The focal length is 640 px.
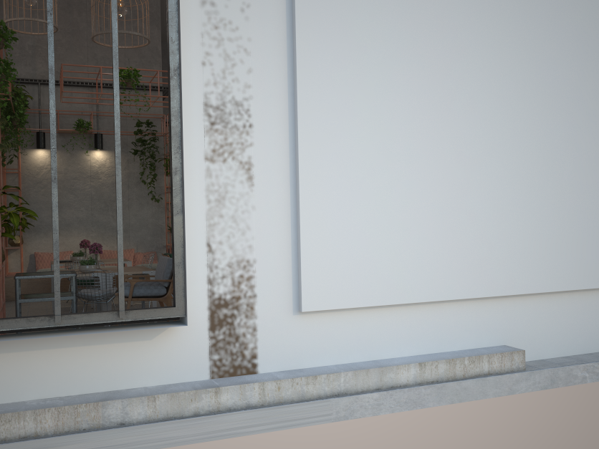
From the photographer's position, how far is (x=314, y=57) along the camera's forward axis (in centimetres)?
565

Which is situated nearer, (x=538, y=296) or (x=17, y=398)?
(x=17, y=398)

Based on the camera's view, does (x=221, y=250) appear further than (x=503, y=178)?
No

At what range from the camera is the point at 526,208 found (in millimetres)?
6524

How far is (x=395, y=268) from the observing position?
5.95 meters

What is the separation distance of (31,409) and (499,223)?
4.55 meters

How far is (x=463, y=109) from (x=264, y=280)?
2.60m

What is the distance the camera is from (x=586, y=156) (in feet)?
22.4

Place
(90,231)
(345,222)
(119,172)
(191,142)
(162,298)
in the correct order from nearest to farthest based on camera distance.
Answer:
(119,172) < (191,142) < (345,222) < (162,298) < (90,231)

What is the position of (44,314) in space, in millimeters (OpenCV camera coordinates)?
(-4434, 1555, 11033)

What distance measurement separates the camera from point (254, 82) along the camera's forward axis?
551 cm

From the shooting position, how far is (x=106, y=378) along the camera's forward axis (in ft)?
16.6

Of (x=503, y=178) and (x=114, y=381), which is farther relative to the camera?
(x=503, y=178)

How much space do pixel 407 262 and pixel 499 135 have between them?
5.43 feet

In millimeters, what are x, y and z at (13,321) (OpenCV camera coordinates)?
(-2052, 699, 4558)

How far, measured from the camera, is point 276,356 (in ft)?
18.3

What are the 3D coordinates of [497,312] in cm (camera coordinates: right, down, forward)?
(202, 90, 648)

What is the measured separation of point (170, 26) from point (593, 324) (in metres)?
5.37

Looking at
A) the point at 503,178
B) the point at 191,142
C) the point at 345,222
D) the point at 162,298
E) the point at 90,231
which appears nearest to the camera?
the point at 191,142

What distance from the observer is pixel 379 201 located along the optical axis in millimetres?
5888

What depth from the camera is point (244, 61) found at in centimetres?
548

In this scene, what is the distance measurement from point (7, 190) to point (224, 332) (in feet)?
33.7

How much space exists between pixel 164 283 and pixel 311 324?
2.27m
